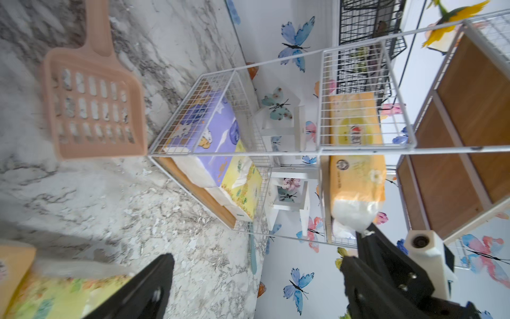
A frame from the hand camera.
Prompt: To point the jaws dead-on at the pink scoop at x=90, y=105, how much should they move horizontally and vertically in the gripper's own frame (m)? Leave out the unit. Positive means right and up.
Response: [-0.182, 0.052]

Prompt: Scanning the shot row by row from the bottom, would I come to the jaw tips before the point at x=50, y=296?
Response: no

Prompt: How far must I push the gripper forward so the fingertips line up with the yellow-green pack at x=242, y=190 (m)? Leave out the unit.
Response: 0.271

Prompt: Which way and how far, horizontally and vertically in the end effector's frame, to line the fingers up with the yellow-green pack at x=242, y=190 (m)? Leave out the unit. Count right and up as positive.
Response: [-0.033, -0.147]

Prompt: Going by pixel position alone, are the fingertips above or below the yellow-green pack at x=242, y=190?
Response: below

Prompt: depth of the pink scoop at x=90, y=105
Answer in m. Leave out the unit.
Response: 0.196

